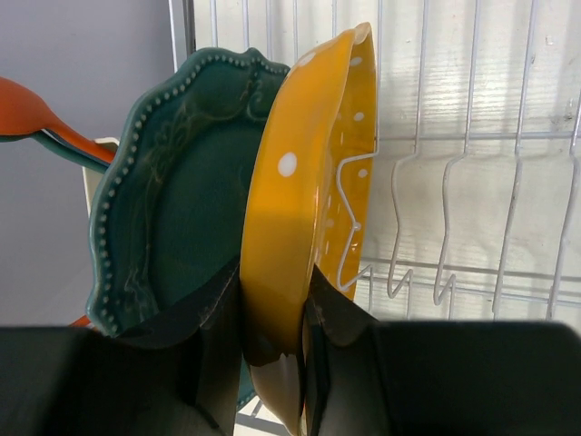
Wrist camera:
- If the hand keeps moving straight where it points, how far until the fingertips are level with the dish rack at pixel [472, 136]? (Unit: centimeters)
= 12.7
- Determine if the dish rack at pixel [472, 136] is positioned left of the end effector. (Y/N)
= N
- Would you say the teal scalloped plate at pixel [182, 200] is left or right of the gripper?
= left
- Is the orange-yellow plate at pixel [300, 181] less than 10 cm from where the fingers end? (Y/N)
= Y
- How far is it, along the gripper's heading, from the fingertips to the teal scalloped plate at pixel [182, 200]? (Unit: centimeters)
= 3.1
